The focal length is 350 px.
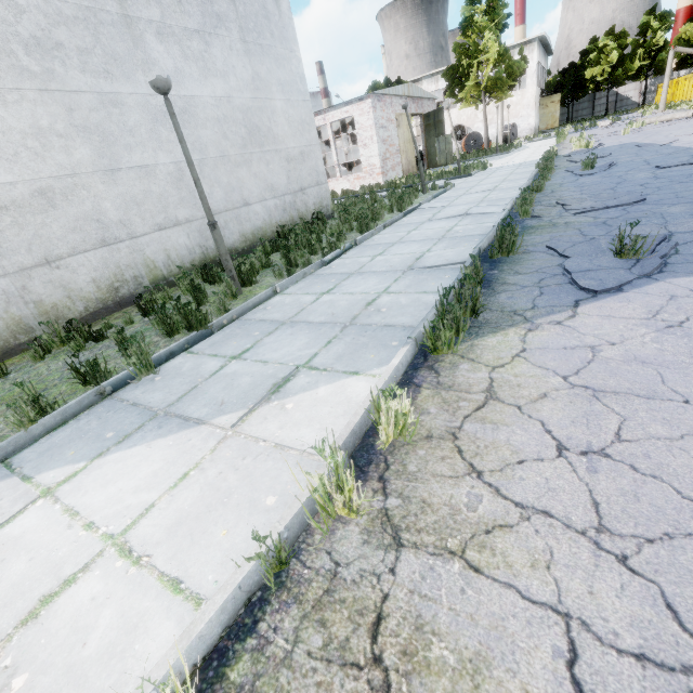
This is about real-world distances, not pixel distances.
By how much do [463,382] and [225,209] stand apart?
8.93m

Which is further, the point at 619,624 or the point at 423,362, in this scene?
the point at 423,362

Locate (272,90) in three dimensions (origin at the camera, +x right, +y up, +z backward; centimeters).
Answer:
(-228, 786, -1063)

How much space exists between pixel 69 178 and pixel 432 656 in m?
8.73

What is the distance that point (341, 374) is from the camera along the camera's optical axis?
10.7ft

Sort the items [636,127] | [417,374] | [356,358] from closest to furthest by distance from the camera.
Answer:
[417,374] → [356,358] → [636,127]

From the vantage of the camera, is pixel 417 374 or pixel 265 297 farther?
pixel 265 297

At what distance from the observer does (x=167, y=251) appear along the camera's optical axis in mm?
8188

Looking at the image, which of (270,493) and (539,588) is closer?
(539,588)

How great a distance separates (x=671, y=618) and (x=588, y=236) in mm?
5449

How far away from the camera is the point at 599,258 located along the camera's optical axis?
441 cm

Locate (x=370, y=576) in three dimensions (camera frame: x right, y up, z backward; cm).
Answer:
(11, -108, -163)

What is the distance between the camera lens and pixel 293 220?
1188 centimetres

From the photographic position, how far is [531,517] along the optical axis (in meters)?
1.72

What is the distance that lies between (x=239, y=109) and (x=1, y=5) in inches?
195

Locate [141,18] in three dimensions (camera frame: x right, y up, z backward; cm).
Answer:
(-436, 696, -736)

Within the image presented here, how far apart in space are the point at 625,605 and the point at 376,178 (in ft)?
78.2

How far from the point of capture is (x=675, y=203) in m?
5.91

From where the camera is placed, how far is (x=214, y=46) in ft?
29.1

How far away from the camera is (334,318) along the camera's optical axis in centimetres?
452

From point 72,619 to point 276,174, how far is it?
11574mm

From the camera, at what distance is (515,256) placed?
5207mm

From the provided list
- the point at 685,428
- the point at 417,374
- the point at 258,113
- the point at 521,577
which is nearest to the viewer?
the point at 521,577
